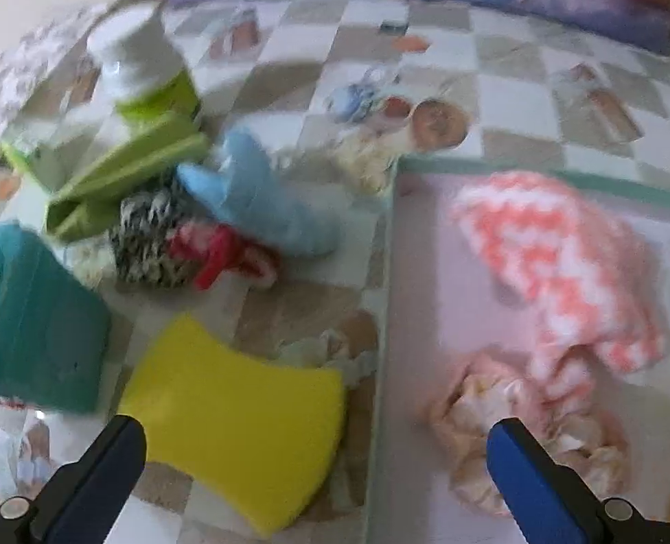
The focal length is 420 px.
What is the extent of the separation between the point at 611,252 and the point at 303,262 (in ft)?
0.508

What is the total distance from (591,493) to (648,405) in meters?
0.151

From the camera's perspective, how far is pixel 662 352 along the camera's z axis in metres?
0.163

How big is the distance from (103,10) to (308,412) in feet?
2.098

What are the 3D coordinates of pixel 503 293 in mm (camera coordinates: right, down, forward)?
(87, 10, 205)

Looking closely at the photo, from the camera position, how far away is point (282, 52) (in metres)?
0.333

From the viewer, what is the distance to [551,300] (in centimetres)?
14.6

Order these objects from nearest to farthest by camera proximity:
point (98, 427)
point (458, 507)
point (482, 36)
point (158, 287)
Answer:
point (458, 507)
point (98, 427)
point (158, 287)
point (482, 36)

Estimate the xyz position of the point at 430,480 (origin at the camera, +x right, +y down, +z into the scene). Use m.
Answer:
(0.043, 0.091, 0.167)

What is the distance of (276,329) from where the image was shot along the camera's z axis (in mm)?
212

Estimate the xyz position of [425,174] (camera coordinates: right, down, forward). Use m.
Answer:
(0.050, -0.054, 0.225)

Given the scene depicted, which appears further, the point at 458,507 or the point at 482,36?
the point at 482,36

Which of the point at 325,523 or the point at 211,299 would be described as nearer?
the point at 325,523

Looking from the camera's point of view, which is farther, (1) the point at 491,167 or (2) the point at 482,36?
(2) the point at 482,36

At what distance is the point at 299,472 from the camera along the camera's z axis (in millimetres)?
155

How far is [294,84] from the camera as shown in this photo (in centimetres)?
30.8

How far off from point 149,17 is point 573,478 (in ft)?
0.957

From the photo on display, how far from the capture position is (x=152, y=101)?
242 millimetres

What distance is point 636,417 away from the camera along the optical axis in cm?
16.6

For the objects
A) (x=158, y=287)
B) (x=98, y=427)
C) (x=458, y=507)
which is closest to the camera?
(x=458, y=507)

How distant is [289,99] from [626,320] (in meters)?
0.264

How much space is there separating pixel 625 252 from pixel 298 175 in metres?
0.191

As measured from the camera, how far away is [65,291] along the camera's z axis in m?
0.175
